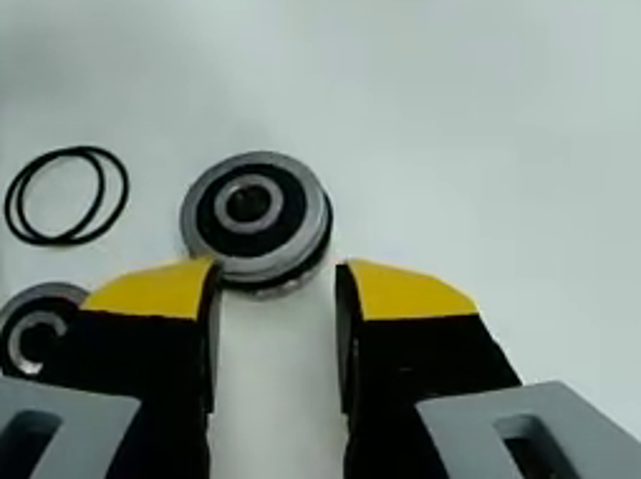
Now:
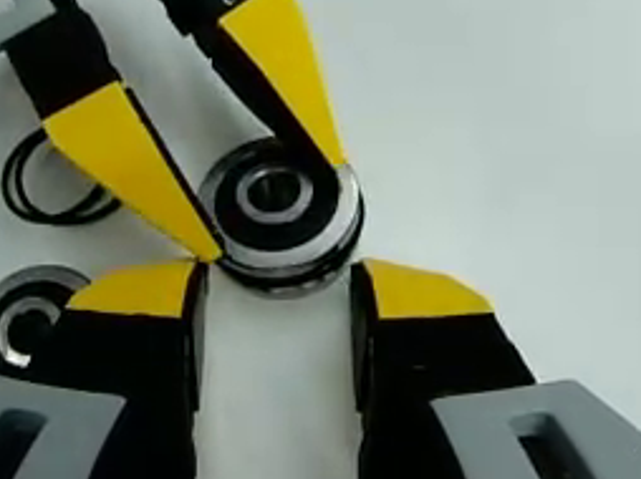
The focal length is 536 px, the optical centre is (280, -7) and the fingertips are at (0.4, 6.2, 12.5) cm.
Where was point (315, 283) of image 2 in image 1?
[293, 285]
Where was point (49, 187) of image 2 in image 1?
[48, 211]
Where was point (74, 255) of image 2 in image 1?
[75, 272]
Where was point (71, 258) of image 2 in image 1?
[73, 275]
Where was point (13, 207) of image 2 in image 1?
[16, 232]
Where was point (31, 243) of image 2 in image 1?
[35, 263]
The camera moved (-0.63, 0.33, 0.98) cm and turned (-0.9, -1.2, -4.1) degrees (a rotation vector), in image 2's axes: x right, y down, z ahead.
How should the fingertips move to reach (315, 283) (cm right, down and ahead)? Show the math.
In image 1: (293, 285)
Lens distortion: too large to triangulate
Depth ≈ 11.7 cm
Right of the camera ≈ 0.9 cm
Down from the camera ≈ 7.1 cm
Offset = (right, down, depth) - fingertips = (0.9, 7.1, 11.7) - (0.4, 6.2, 12.5) = (0.5, 0.9, -0.8) cm
Between the fingers? yes
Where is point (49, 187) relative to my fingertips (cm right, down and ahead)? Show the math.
In image 1: (48, 211)
Lens distortion: too large to triangulate
Depth ≈ 15.6 cm
Right of the camera ≈ -7.6 cm
Down from the camera ≈ 6.4 cm
Offset = (right, down, depth) - fingertips = (-7.6, 6.4, 15.6) - (0.4, 6.2, 12.5) = (-8.0, 0.2, 3.1) cm
Between the fingers? no
